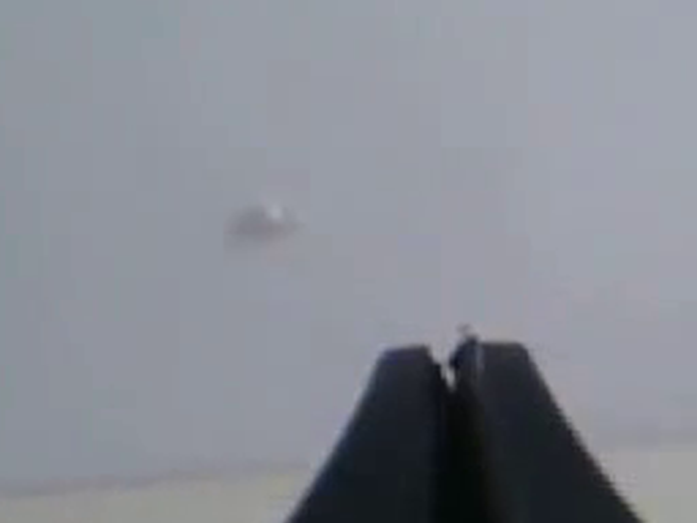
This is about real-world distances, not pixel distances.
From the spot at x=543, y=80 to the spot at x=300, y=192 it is 5 inches.
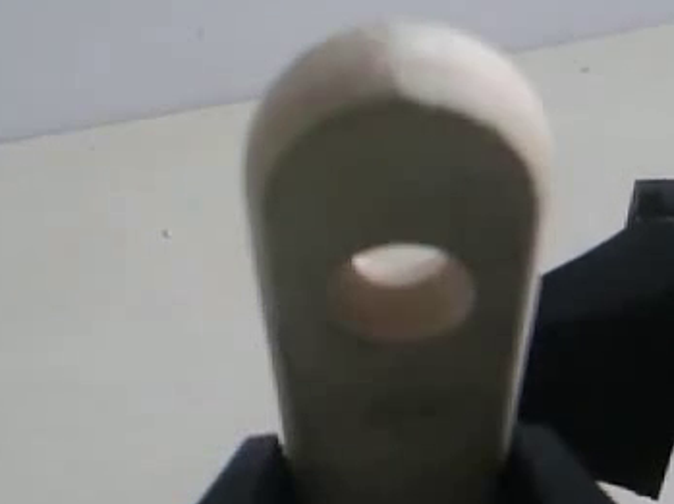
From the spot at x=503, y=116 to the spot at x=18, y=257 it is 14 inches.
